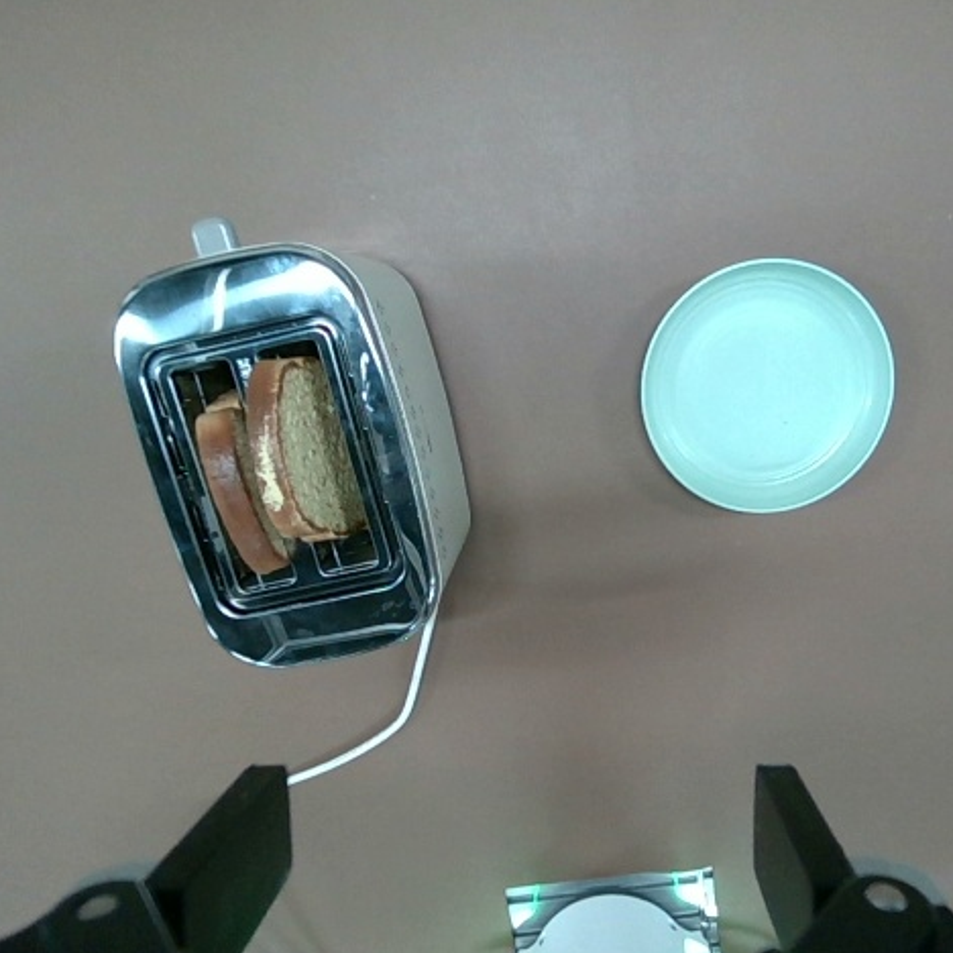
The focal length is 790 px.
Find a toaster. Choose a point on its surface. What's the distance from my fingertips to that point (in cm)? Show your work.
Where the fingertips would meet: at (525, 777), depth ≈ 16.4 cm
Toaster: at (198, 322), depth ≈ 44.0 cm
Ahead = object depth - fingertip depth = 44.0 - 16.4 = 27.6 cm
Right of the fingertips ≈ -20.1 cm
Down from the fingertips ≈ -15.0 cm
Distance = sqrt(ahead^2 + right^2 + down^2) = sqrt(27.6^2 + (-20.1)^2 + (-15.0)^2) = 37.3 cm
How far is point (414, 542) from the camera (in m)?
0.476
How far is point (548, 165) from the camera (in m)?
0.598
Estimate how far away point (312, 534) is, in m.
0.448
